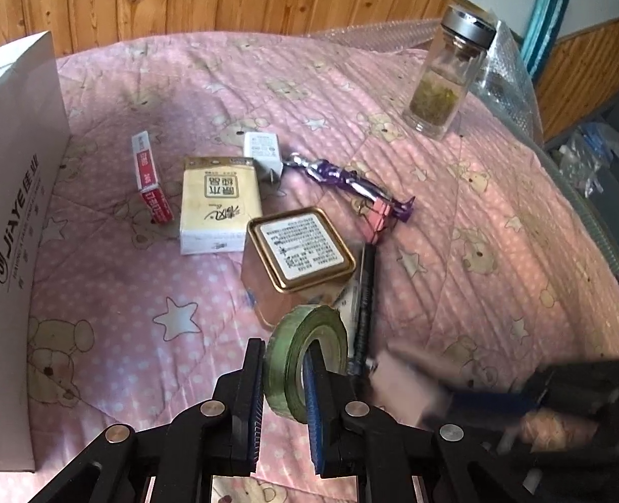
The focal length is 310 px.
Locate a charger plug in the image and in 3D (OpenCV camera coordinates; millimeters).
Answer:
(263, 150), at (-36, -82, 243)

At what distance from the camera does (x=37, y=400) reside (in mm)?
109

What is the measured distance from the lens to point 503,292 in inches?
9.76

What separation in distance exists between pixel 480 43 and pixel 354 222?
0.939 feet

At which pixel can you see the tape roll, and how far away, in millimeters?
(282,366), 101 millimeters

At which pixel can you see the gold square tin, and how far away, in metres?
[300, 254], 0.156 metres

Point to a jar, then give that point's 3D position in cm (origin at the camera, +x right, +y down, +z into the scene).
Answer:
(444, 74), at (17.9, -22.8, 32.9)

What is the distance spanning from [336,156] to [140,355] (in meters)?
0.242

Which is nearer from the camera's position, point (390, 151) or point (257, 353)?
point (257, 353)

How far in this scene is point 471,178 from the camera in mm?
348

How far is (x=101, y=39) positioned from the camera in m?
0.368

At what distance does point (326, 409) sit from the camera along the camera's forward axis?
0.078 meters

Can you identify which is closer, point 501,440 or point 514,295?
point 501,440

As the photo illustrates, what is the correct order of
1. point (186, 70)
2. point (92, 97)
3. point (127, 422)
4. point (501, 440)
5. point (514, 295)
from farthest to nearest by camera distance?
1. point (186, 70)
2. point (92, 97)
3. point (514, 295)
4. point (127, 422)
5. point (501, 440)

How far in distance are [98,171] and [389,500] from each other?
28.4 centimetres

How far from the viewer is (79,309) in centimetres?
15.0

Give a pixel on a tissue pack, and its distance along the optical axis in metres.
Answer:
(217,206), 0.191 metres

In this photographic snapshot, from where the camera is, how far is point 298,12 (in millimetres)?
483

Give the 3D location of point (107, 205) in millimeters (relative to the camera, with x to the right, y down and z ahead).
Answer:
(-151, -37, 198)

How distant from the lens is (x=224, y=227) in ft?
0.602

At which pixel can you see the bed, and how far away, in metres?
[462,246], 0.265 metres

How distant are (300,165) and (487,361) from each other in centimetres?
22.1

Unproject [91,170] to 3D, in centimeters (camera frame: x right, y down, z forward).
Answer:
(-18.5, -7.3, 21.4)
